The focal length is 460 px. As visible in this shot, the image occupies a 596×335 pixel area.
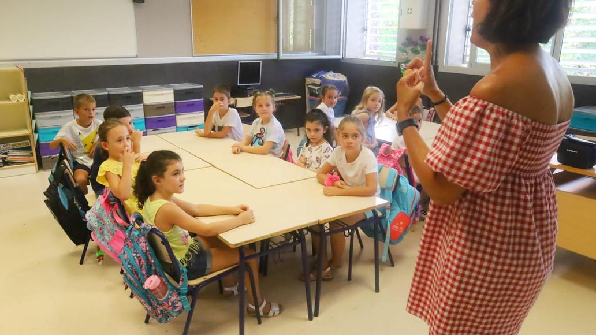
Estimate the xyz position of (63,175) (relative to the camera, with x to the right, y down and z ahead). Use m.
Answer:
(-1.51, 0.05, 2.93)

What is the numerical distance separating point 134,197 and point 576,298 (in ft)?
8.51

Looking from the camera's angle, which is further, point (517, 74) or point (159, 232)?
point (159, 232)

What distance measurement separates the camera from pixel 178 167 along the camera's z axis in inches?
82.2

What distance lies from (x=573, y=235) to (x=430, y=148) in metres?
2.12

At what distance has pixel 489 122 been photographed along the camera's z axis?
3.36ft

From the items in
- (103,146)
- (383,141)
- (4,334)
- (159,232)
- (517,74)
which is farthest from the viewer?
(383,141)

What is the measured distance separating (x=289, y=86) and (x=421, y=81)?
5.87 m

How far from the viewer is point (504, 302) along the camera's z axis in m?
1.19

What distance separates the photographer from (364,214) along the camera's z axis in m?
2.69

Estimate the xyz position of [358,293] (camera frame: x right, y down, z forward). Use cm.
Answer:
(36, 75, 272)

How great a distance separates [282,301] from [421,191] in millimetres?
1750

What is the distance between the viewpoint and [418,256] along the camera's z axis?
1327 mm

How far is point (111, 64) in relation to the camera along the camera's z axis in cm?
565

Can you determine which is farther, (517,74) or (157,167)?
(157,167)

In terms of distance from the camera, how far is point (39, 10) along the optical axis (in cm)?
513

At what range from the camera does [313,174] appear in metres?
2.88

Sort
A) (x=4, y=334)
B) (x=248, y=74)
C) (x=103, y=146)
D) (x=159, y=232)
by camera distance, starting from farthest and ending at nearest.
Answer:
1. (x=248, y=74)
2. (x=103, y=146)
3. (x=4, y=334)
4. (x=159, y=232)

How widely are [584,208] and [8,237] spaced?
3.92 meters

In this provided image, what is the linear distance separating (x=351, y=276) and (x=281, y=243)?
0.65 meters

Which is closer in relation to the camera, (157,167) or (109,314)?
(157,167)

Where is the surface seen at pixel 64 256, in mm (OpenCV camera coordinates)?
(-1621, 619, 3157)

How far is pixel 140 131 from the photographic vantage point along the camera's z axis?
314 cm
